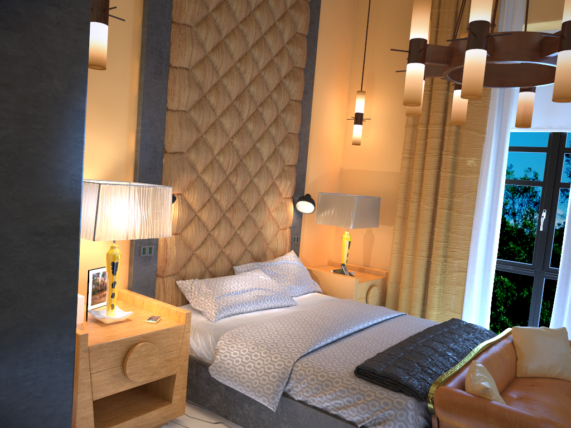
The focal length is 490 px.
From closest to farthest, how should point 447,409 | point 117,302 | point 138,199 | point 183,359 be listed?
point 447,409 → point 138,199 → point 183,359 → point 117,302

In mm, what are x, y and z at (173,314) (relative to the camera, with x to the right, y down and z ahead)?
(-673, 543, 2977)

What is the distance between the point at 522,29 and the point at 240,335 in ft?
11.7

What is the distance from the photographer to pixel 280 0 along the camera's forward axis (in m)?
4.11

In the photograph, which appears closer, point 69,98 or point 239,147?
point 69,98

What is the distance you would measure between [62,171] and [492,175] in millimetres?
3671

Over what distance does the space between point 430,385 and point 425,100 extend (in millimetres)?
2871

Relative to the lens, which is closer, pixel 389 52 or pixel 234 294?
pixel 234 294

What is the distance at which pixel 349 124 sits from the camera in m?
5.26

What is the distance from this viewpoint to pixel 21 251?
1.58m

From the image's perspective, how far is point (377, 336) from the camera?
3219mm

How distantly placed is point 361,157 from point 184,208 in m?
2.30

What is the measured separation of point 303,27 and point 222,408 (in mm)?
3237

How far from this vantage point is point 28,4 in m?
1.51

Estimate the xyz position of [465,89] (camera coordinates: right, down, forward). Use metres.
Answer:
(0.78, -0.59, 2.14)

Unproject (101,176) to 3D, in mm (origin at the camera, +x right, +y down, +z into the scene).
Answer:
(-1165, -305, 3136)

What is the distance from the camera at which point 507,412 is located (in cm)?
214

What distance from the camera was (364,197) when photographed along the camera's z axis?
14.9 feet

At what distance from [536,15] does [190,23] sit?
2.87 m

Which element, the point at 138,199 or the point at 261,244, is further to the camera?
the point at 261,244

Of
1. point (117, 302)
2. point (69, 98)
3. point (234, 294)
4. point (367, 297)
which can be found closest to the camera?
point (69, 98)

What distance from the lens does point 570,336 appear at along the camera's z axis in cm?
389

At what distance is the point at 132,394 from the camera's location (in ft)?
9.79
